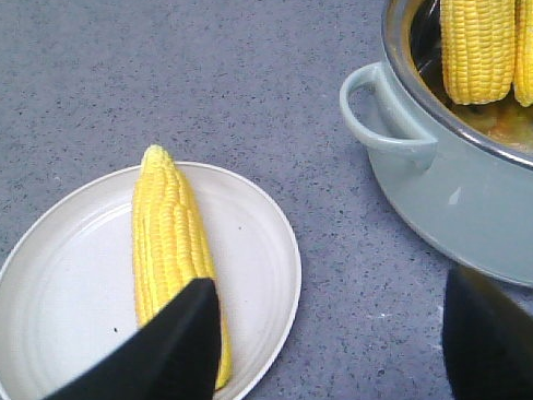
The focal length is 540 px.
Operator: The plate sits on which side of the fingers, left or right? Format: JSON
Robot: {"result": "left"}
Operator: How far does the hand need to go straight ahead to be even with the plate, in inches? Format: JSON
Robot: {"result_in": 8.7}
